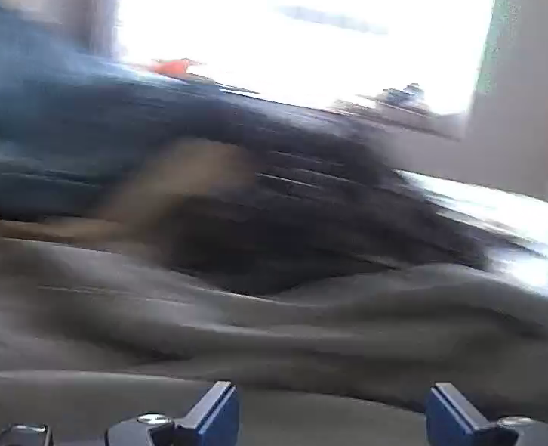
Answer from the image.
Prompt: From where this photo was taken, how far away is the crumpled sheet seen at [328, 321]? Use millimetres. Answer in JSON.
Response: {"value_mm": 351}

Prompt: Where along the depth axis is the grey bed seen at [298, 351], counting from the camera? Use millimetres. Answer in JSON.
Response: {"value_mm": 326}

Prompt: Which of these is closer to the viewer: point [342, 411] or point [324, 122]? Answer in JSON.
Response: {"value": "point [342, 411]"}

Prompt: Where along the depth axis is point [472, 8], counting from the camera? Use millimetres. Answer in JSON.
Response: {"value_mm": 2196}

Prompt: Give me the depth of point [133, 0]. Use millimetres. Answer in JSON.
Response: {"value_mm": 2222}

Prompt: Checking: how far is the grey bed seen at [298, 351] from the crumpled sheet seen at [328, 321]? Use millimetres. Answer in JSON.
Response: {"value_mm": 35}

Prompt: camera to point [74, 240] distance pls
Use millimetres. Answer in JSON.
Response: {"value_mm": 531}

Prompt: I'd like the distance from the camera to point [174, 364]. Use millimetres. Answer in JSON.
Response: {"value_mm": 347}

